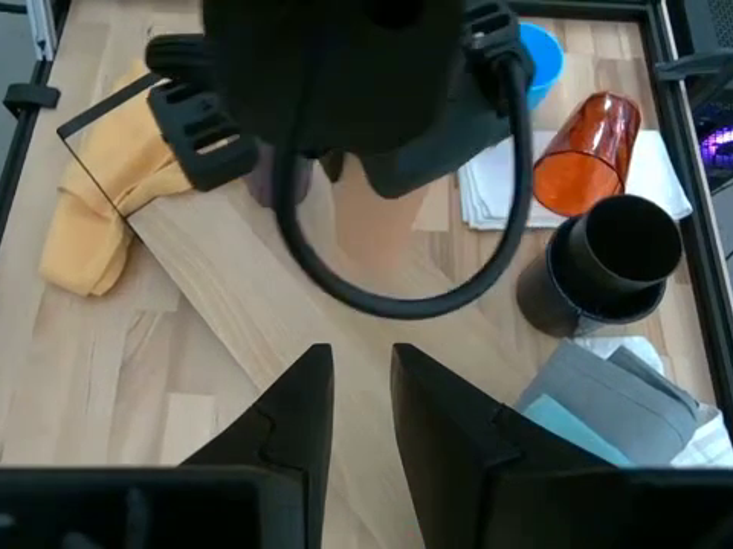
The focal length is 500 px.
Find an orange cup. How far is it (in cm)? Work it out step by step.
Position in the image: (585, 162)
Edges: (550, 145), (628, 165)
Size in the image = sqrt((628 - 550)^2 + (165 - 145)^2) = 81 px
Real size ≈ 7.4 cm
Depth = focal length * real size / size in the image = 500 * 7.4 / 81 = 45.7 cm
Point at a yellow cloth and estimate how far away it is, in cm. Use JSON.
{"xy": [127, 154], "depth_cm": 51.1}
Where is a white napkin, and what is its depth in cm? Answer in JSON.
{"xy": [652, 183], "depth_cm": 54.5}
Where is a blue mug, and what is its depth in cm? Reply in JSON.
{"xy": [541, 43], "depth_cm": 51.4}
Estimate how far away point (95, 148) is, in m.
0.521
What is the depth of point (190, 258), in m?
0.466
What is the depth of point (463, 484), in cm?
7.0
